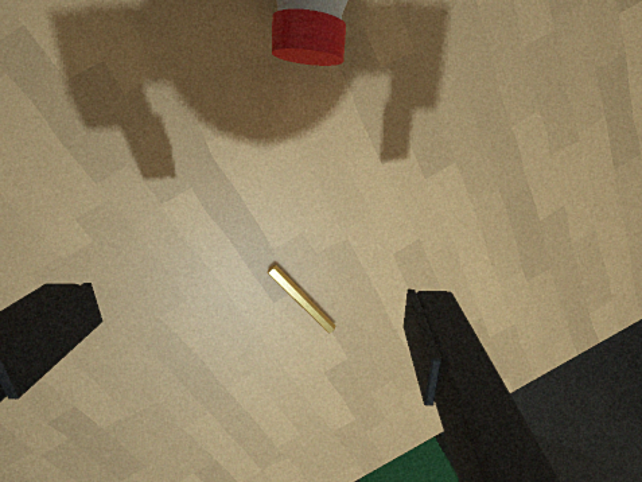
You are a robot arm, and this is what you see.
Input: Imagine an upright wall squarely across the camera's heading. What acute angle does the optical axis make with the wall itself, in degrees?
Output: 18°
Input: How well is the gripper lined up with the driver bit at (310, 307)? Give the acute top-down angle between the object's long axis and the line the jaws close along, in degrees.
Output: 50°
